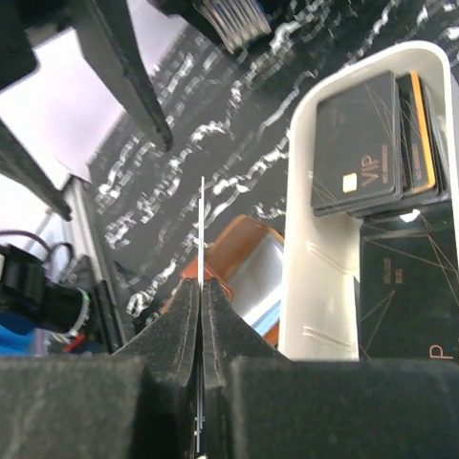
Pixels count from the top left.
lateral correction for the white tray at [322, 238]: Right 83 mm
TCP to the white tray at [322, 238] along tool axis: 97 mm
